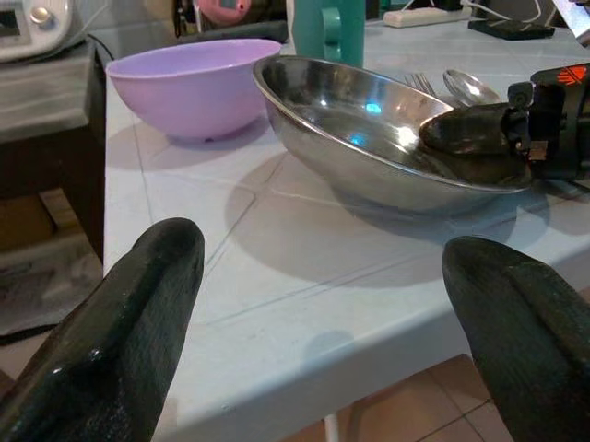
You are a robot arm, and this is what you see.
depth of pixel x=41, y=113 (mm):
424
distance from camera to pixel x=205, y=340 (mm):
150
true distance pixel x=205, y=340 to pixel x=269, y=243 (mm):
65
pixel x=263, y=181 z-depth (mm):
253
